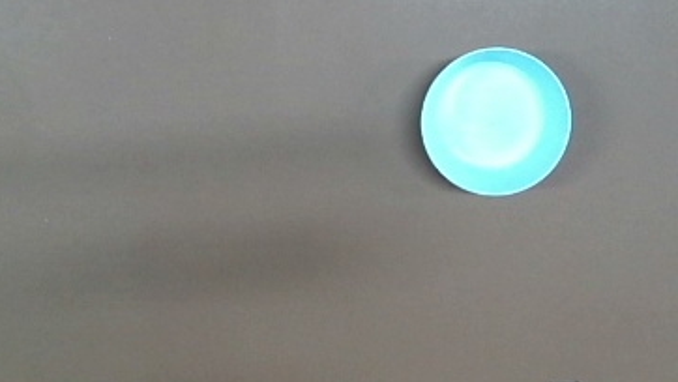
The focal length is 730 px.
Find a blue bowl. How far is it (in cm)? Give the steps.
Pixel: (497, 120)
Edge pixels: (422, 121), (570, 121)
Size in the image = 570 − 422 = 148 px
True size ≈ 12.1 cm
Distance from the camera = focal length × true size / size in the image = 730 × 12.1 / 148 = 59.7 cm
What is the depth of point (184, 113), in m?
0.624
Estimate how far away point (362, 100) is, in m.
0.618
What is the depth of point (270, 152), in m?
0.627
